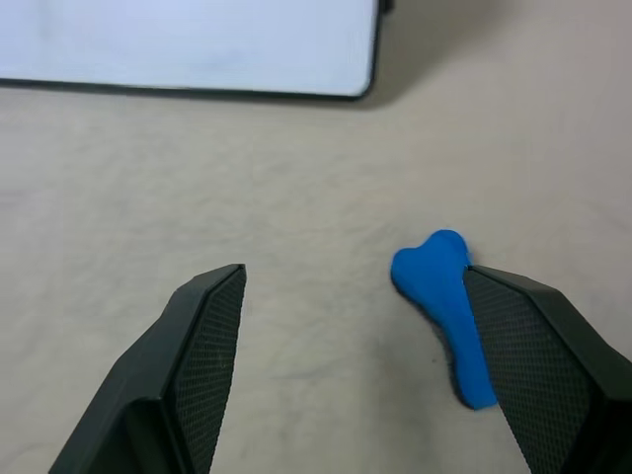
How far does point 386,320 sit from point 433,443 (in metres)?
0.051

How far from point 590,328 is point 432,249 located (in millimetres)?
113

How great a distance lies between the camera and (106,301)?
18.2 centimetres

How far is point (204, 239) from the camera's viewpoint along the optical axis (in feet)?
0.648

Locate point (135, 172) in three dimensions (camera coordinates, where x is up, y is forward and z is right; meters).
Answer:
(0.036, 0.219, -0.099)

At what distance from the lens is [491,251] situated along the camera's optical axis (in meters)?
0.189

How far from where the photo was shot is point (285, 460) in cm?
14.0

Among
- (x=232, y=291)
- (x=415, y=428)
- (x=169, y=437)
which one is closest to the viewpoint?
(x=169, y=437)

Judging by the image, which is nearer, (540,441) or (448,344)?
(540,441)

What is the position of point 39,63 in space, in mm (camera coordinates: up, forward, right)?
(106, 235, -166)

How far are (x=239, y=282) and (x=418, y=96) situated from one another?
0.634ft

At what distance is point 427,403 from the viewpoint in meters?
0.152

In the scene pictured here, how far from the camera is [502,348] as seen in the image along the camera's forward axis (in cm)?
8.3

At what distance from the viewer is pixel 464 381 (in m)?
0.152

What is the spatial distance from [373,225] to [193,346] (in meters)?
0.144

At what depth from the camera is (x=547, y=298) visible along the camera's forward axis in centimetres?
7.3

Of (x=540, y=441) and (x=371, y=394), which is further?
(x=371, y=394)

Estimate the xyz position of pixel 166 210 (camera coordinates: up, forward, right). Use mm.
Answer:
(14, 207, -77)

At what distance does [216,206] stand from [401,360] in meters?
0.120

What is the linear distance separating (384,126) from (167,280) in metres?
0.148

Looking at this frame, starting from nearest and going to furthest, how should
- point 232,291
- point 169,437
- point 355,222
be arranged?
1. point 169,437
2. point 232,291
3. point 355,222

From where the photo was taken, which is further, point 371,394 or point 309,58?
point 309,58

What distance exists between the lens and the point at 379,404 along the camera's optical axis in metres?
0.152
